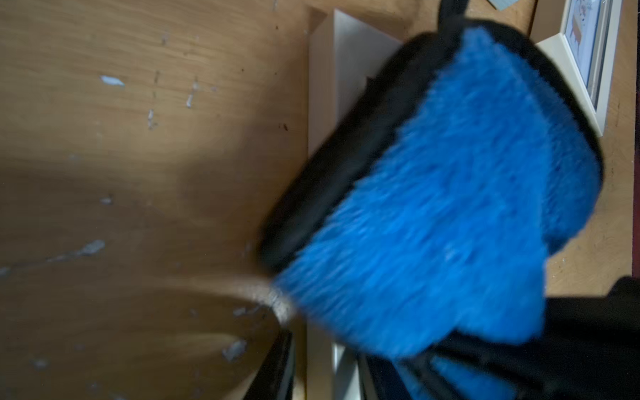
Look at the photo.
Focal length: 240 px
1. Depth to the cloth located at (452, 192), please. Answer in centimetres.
6 centimetres
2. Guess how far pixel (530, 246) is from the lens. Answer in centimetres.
7 centimetres
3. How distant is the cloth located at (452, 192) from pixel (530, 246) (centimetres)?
4 centimetres
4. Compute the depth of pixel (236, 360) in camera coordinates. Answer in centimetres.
9 centimetres
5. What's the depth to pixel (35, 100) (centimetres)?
6 centimetres
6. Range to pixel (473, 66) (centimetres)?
6 centimetres
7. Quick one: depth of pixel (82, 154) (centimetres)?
7 centimetres
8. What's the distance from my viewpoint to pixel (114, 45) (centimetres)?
7 centimetres
